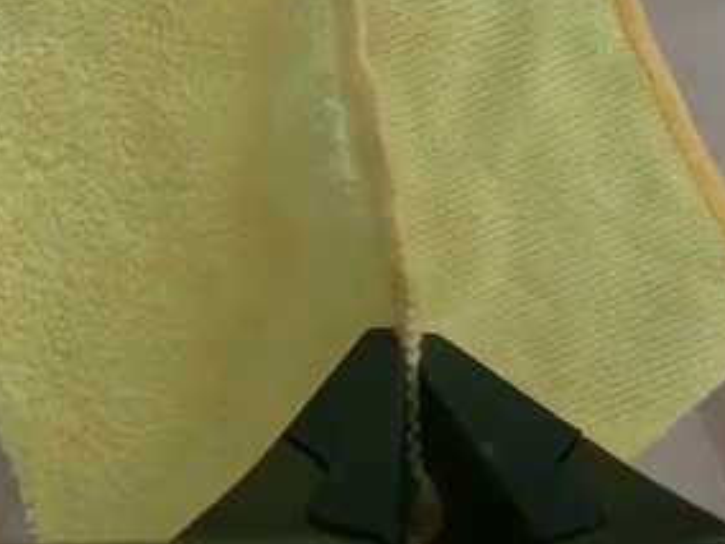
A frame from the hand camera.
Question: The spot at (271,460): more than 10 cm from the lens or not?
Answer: No.

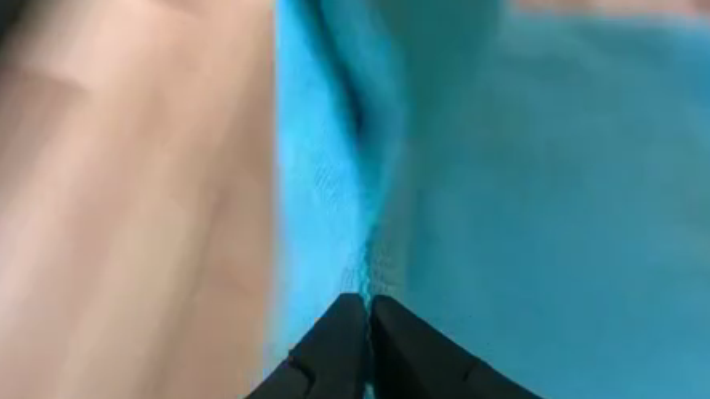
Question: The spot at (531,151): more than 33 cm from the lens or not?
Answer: No.

